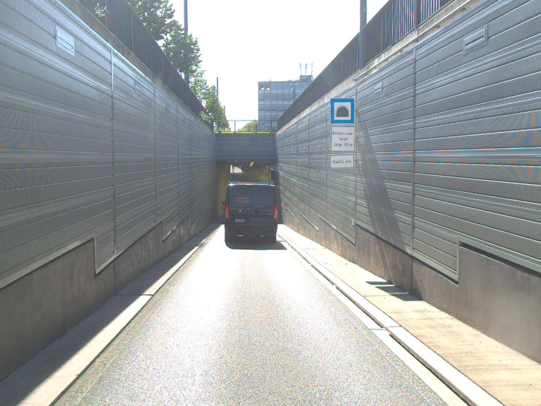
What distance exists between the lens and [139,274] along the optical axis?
1178 centimetres

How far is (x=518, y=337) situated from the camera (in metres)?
6.22

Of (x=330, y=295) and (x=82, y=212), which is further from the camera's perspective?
(x=330, y=295)

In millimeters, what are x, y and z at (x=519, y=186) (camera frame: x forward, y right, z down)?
(6199, 2554, -164)

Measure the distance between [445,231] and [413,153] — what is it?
188 cm

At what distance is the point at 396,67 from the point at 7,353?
322 inches

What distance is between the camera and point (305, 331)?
23.9 feet

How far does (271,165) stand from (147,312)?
4847cm

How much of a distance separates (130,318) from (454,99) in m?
5.09

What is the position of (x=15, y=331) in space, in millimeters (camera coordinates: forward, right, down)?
(5203, -2246, 1083)

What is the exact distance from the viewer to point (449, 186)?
814 centimetres

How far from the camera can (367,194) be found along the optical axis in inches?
548

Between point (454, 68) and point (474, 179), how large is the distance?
158 cm

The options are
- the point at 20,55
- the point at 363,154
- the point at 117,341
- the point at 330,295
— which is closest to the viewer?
the point at 20,55

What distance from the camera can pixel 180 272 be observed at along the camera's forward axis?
12993 millimetres

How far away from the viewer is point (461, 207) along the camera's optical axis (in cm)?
775

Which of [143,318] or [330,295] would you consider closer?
[143,318]

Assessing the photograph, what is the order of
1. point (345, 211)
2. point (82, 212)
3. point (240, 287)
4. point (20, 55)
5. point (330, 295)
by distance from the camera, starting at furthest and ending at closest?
point (345, 211) → point (240, 287) → point (330, 295) → point (82, 212) → point (20, 55)

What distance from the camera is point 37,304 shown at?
5.79 m

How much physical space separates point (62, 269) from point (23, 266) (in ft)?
4.38

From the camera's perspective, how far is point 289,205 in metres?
35.5

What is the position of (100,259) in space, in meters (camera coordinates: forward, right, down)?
(8.38, -2.41, 0.76)
